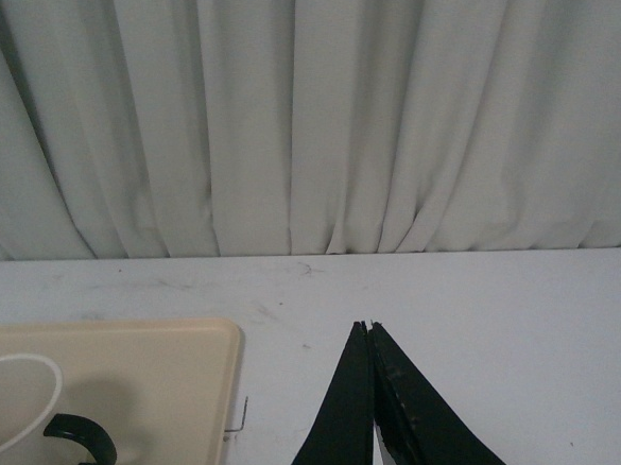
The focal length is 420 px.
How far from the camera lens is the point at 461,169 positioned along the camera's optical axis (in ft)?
1.699

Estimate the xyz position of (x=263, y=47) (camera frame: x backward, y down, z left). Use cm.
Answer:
(-43.1, -18.9, 4.7)

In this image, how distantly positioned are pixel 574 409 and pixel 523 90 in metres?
0.335

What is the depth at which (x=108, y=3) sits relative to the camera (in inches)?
16.08

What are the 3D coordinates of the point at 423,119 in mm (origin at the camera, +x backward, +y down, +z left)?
(-466, -125, -124)

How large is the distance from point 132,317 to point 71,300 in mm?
93

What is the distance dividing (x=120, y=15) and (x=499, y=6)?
1.182 feet

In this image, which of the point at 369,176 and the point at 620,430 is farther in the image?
the point at 369,176

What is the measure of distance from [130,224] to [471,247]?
473 millimetres

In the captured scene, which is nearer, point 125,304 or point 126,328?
point 126,328

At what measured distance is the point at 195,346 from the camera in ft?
1.498

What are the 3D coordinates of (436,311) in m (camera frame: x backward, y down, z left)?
(-0.503, 0.095, -0.151)

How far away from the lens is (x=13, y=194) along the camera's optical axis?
1.717 ft

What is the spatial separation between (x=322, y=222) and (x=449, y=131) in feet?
0.631

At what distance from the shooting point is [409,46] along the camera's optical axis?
1.461 feet

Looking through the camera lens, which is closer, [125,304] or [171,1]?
[171,1]

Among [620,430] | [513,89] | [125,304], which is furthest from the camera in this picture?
[125,304]

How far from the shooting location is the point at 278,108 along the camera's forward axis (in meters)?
0.468

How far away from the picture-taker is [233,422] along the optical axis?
1.239ft

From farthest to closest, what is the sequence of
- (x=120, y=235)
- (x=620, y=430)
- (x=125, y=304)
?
1. (x=120, y=235)
2. (x=125, y=304)
3. (x=620, y=430)

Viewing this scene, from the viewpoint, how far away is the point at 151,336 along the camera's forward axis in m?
0.470

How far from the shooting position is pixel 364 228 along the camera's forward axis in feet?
1.875

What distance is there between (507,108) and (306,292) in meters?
0.321
